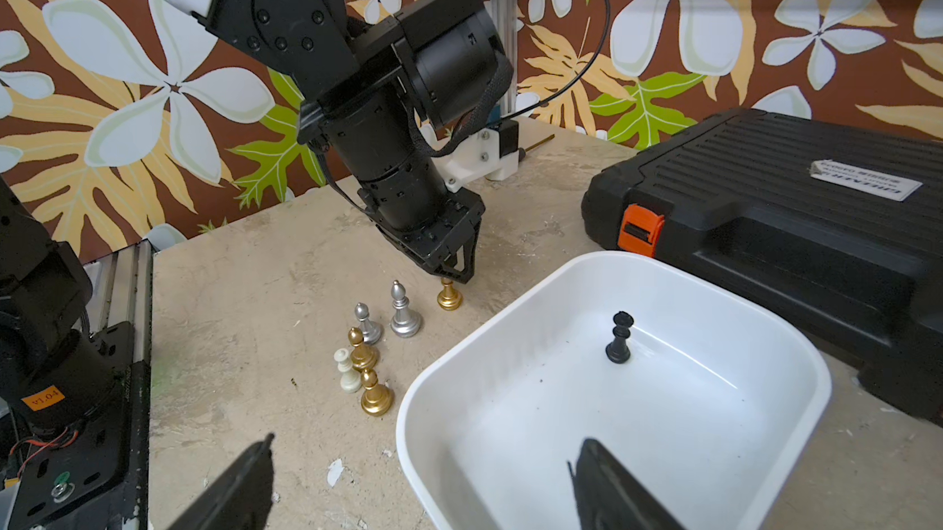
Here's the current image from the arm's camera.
- If the picture were gradually cropped from its left side, which of the black toolcase at (x=718, y=203) or the silver pawn at (x=373, y=329) would survive longer?
a) the silver pawn b) the black toolcase
- b) the black toolcase
- Would the centre of the photo get closer to the white storage box at (x=703, y=413) if the white storage box at (x=703, y=413) were nudged slightly leftward?
a) yes b) no
- a) yes
- If the photo were a map with north at the top, would the silver pawn at (x=373, y=329) be south of the black toolcase at (x=718, y=203)?
a) no b) yes
- b) yes
- A person stands opposite the camera, facing it. Is 'reach right from the silver pawn at (x=373, y=329)' the right advice for getting the black toolcase at (x=718, y=203)?
a) no b) yes
- a) no
